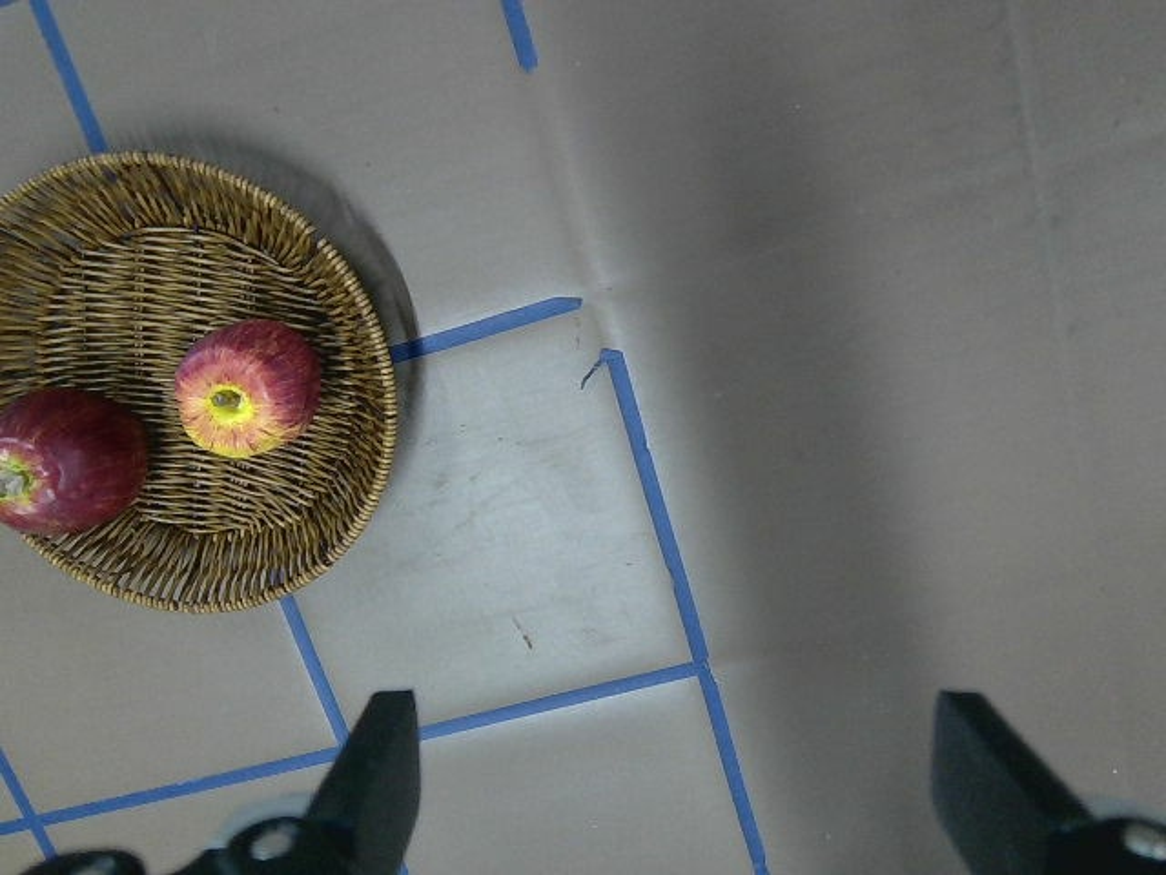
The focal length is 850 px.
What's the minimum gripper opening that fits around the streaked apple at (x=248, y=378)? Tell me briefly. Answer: The physical width of the streaked apple at (x=248, y=378) comes out to 7.0 cm.
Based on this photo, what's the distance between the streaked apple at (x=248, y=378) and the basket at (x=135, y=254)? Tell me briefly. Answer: The streaked apple at (x=248, y=378) and the basket at (x=135, y=254) are 12.1 cm apart.
